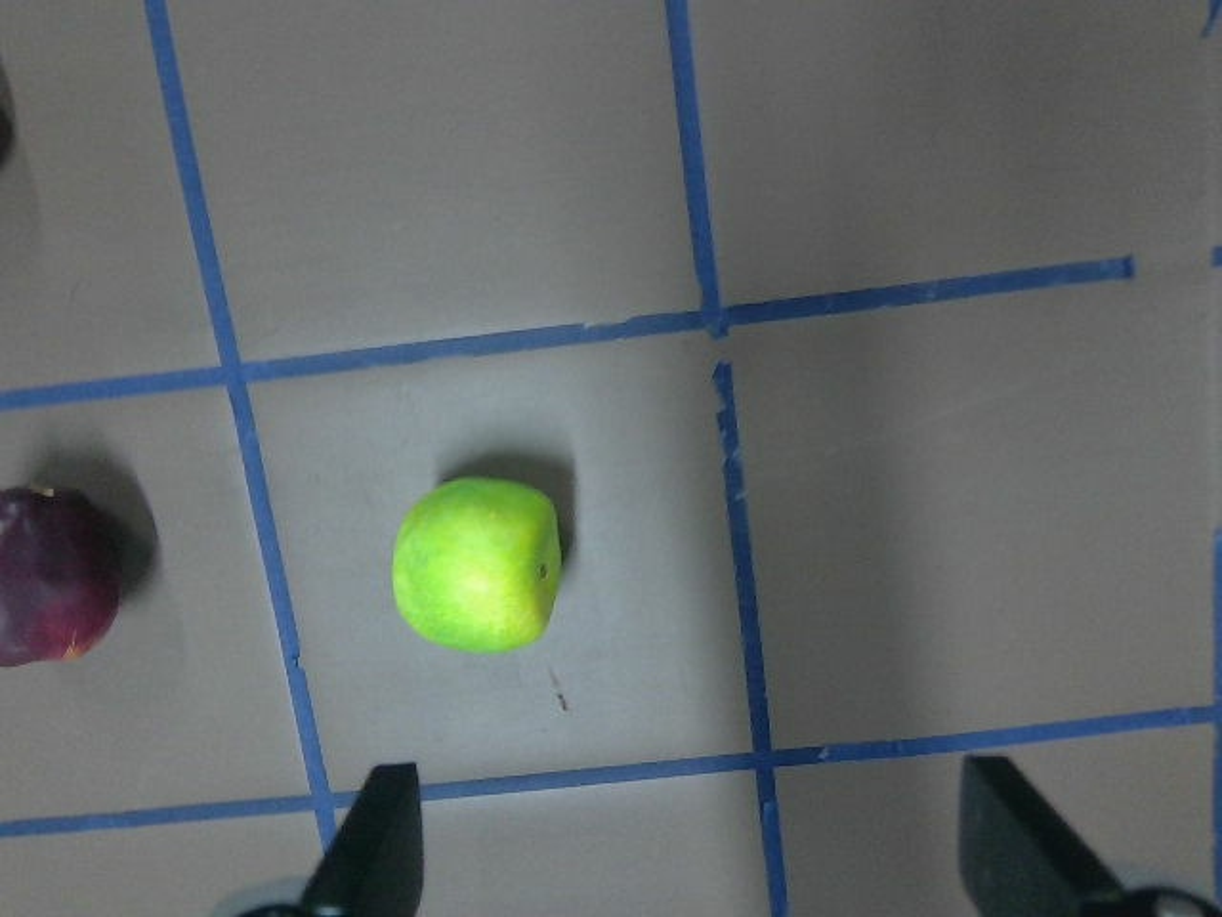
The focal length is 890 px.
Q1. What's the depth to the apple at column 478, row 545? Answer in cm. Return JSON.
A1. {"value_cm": 38.2}

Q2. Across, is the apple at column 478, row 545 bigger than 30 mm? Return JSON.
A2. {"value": true}

